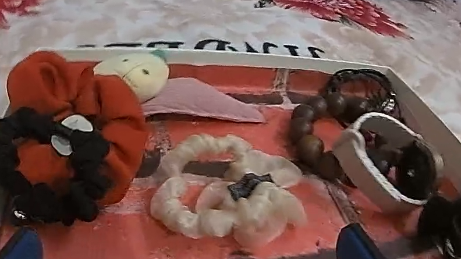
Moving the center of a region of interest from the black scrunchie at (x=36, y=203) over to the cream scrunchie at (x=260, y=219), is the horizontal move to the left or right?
right
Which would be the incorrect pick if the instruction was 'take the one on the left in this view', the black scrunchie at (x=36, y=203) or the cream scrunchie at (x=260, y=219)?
the cream scrunchie
